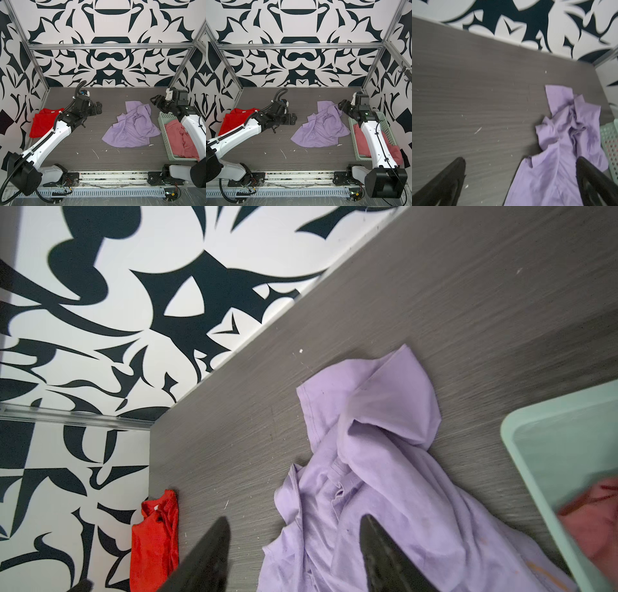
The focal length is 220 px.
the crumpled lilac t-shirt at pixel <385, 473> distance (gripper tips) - 0.167 m.
